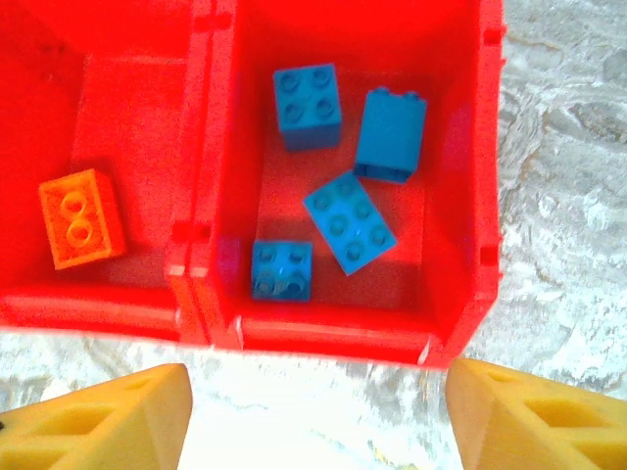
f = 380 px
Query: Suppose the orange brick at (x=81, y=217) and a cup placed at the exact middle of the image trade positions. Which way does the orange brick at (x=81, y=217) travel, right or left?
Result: Right
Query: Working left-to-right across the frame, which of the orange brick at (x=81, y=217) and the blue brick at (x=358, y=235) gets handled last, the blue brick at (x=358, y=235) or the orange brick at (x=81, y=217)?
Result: The blue brick
